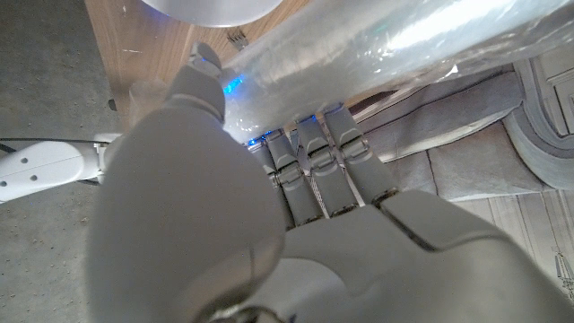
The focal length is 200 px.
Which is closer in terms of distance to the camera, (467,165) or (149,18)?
(149,18)

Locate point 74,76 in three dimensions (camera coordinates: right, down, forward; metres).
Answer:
(-0.693, -0.278, 0.664)

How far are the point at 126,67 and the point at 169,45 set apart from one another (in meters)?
0.103

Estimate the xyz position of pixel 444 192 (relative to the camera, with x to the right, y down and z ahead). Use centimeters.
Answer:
(44.9, 6.4, 55.7)

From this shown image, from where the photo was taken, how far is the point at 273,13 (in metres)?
0.277

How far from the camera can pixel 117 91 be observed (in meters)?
0.416

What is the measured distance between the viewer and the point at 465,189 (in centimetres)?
52.3

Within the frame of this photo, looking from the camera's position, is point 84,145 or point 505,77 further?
point 505,77

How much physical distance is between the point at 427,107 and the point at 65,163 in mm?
815

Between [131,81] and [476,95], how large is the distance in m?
0.781

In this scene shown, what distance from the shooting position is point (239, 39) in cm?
31.5

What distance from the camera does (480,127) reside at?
0.493 meters

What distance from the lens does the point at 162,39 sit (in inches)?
11.55

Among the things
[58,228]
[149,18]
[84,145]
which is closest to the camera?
[149,18]

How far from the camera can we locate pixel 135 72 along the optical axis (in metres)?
0.358

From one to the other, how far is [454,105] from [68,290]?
4.021 ft

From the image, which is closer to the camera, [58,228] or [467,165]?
[467,165]

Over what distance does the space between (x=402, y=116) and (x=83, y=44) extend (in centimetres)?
109.6

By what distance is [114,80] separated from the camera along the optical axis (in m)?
0.373

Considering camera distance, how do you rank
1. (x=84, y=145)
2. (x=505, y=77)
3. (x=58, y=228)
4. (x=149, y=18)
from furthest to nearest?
(x=58, y=228)
(x=505, y=77)
(x=84, y=145)
(x=149, y=18)

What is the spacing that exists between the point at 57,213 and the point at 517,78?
126.7 cm

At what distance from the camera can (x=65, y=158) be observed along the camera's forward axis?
0.299 meters

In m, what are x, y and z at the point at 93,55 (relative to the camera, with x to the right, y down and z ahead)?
(-0.659, -0.359, 0.693)
